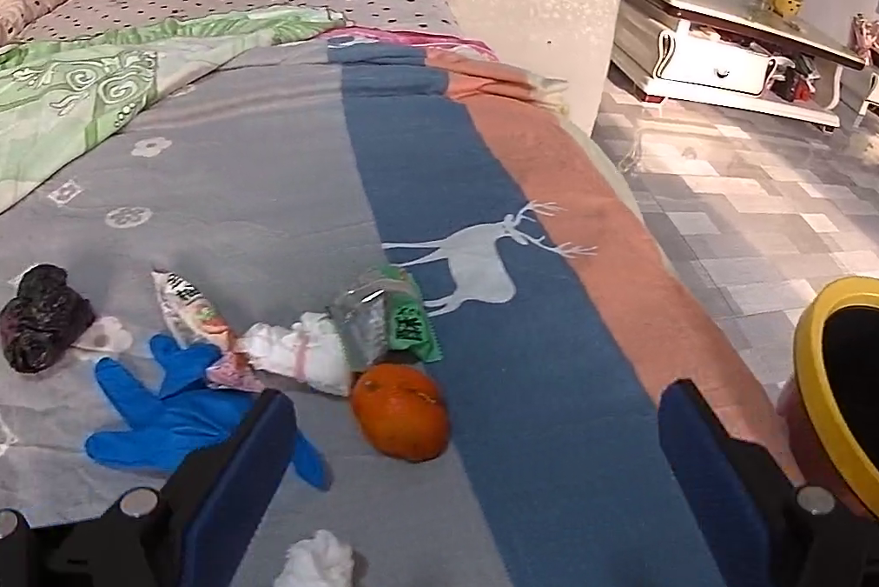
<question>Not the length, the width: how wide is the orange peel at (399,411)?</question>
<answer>4.8cm</answer>
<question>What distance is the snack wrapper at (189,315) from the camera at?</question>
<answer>31.7cm</answer>
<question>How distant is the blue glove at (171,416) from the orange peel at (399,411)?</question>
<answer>12.9cm</answer>
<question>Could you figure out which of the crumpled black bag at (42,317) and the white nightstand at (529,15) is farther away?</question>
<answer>the white nightstand</answer>
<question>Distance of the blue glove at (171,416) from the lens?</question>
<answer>25.0cm</answer>
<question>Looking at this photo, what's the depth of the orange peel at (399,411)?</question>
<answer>26.8cm</answer>
